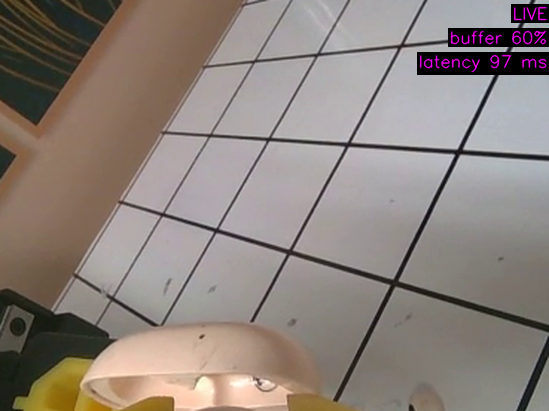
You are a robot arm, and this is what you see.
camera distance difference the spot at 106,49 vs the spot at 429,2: 21.3 centimetres
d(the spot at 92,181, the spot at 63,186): 3.9 centimetres
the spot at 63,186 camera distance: 70.9 centimetres
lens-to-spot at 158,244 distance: 58.0 centimetres
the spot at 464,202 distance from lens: 37.9 centimetres
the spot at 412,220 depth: 39.7 centimetres
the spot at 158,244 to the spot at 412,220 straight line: 27.7 centimetres
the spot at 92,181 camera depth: 73.1 centimetres
